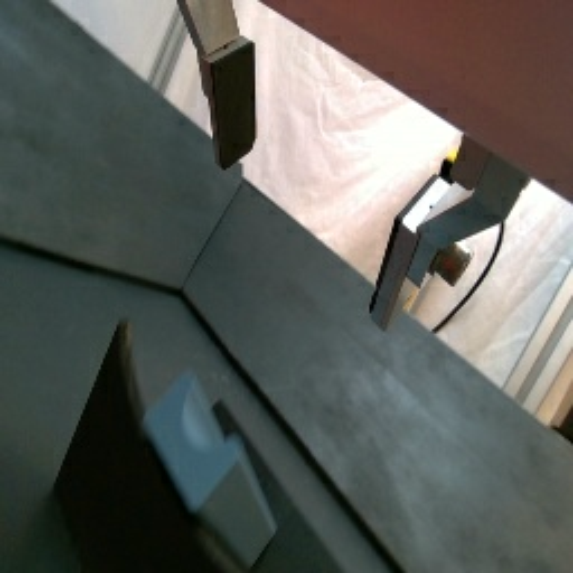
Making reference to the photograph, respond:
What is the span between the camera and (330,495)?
331 mm

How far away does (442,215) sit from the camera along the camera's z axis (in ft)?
0.31

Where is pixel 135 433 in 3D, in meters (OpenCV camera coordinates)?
(-0.062, 0.046, 0.149)

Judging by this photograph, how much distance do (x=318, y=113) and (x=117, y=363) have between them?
2.021 feet

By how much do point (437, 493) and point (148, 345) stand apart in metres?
0.29

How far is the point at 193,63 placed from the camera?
2.988ft

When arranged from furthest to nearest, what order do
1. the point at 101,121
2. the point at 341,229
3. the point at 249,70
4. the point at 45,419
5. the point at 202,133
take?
the point at 341,229 → the point at 202,133 → the point at 101,121 → the point at 45,419 → the point at 249,70

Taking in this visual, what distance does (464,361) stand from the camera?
1.335 feet

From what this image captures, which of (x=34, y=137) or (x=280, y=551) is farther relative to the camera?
(x=34, y=137)

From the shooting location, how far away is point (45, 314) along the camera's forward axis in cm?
27.2

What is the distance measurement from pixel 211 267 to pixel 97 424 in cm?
33.5

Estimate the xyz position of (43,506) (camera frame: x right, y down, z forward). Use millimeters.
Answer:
(-113, 78, 165)

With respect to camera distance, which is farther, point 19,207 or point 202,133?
point 202,133

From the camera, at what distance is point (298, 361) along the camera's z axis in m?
0.40

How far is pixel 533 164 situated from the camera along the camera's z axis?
0.06 metres

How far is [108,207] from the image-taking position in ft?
1.28

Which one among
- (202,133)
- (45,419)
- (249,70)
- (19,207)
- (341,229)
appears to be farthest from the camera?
(341,229)

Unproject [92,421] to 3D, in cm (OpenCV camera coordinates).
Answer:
(-8.9, 4.7, 16.5)

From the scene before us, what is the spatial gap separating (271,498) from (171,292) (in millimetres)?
296

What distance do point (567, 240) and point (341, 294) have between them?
306mm

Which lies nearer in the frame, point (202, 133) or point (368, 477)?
point (368, 477)

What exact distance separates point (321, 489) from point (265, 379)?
10.5cm

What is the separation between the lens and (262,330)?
1.404ft
